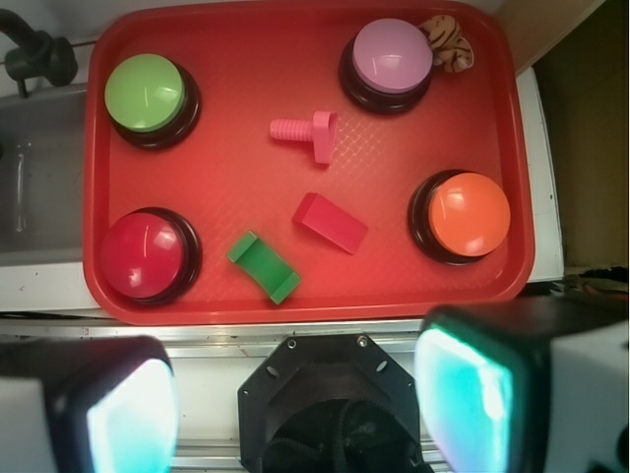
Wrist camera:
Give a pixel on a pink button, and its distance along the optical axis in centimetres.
392,58, 28 cm
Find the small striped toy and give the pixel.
448,42
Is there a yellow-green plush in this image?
nope
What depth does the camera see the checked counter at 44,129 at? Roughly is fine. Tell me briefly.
I can't find the checked counter in this picture.
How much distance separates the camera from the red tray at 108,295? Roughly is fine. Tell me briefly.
That's 29 cm.
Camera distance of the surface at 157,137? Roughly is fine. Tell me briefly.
Estimated at 29 cm.
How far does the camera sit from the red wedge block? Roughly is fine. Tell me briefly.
Maybe 29 cm.
